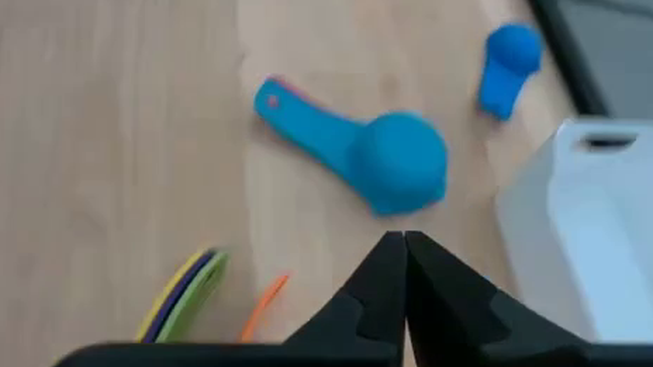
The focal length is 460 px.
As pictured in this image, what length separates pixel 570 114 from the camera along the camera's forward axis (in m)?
0.401

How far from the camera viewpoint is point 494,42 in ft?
1.307

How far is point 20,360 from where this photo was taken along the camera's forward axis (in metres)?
0.213

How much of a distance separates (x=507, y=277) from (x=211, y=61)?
9.83 inches

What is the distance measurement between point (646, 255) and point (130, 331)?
352mm

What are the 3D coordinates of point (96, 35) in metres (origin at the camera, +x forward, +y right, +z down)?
(0.298, -0.147, -0.095)

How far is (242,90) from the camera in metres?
0.310

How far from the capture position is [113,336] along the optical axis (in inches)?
8.92

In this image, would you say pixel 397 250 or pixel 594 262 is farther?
pixel 594 262

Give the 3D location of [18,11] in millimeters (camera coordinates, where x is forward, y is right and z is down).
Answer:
(290, -190, -107)

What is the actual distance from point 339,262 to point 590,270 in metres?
0.189

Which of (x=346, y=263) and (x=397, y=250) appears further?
(x=346, y=263)

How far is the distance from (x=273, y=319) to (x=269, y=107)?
0.425ft

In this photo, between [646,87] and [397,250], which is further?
[646,87]

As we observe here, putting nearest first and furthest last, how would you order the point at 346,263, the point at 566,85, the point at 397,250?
1. the point at 397,250
2. the point at 346,263
3. the point at 566,85

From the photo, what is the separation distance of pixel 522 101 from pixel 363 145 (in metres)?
0.187

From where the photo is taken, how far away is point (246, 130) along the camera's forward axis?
11.73 inches

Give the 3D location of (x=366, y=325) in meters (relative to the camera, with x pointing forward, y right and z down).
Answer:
(0.062, 0.006, 0.019)

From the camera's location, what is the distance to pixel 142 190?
262 millimetres

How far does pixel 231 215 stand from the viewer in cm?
27.0

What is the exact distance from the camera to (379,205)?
0.290m

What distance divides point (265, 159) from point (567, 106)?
0.951 feet

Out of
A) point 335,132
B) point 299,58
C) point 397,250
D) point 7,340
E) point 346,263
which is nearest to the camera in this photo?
point 397,250
